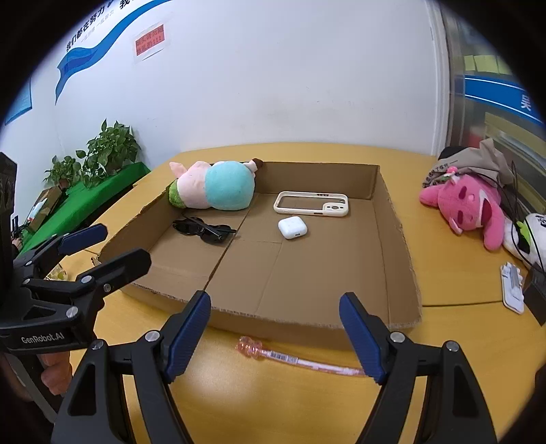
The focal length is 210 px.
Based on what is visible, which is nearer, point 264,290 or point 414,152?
point 264,290

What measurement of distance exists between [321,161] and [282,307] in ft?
1.788

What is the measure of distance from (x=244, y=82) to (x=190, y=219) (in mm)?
719

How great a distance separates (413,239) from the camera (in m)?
0.328

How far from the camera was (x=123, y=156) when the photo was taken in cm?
94.7

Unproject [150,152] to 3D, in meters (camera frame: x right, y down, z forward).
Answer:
(-0.776, -0.522, 1.071)

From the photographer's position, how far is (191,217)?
430mm

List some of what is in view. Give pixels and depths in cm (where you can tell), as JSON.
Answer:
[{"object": "white phone case", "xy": [336, 209], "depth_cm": 39.5}, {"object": "shallow cardboard box", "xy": [392, 239], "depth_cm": 25.7}, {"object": "white earbud case", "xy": [292, 228], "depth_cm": 34.6}, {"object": "pink plush", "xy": [468, 208]}, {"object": "pink pen", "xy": [293, 359], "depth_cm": 19.6}]

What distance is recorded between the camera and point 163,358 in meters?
0.063

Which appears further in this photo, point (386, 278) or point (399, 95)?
point (399, 95)

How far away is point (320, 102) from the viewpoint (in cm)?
73.7

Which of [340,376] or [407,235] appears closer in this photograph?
[340,376]

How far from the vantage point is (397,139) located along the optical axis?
74.3 cm

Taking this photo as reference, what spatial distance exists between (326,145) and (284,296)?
0.735 meters

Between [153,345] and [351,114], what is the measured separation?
0.947m

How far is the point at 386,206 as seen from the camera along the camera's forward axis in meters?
0.298

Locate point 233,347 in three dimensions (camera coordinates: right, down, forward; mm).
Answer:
(-49, 132, 221)

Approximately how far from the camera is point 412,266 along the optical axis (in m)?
0.184
